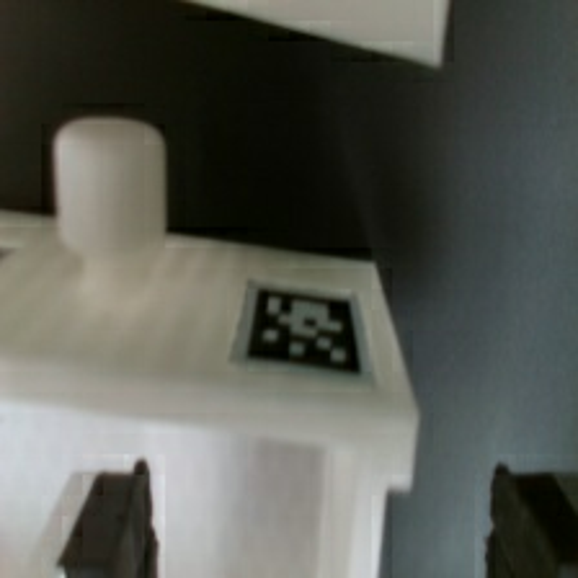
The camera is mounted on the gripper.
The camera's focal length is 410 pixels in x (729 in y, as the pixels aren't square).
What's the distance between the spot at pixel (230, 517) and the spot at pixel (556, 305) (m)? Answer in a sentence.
In the real scene, the spot at pixel (230, 517) and the spot at pixel (556, 305) are separated by 0.093 meters, point to point.
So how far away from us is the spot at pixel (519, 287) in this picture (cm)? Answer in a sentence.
In camera coordinates, the spot at pixel (519, 287) has a depth of 10.5 centimeters.
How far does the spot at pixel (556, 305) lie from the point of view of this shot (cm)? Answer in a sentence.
Relative to the camera, the spot at pixel (556, 305) sits at a depth of 10.5 centimeters.
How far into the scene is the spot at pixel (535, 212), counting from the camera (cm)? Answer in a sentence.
The z-distance from the camera to the spot at pixel (535, 212) is 10.1 centimeters.
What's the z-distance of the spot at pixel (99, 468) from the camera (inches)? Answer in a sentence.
The spot at pixel (99, 468) lies at roughly 4.5 inches from the camera.
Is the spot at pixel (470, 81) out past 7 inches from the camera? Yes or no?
no
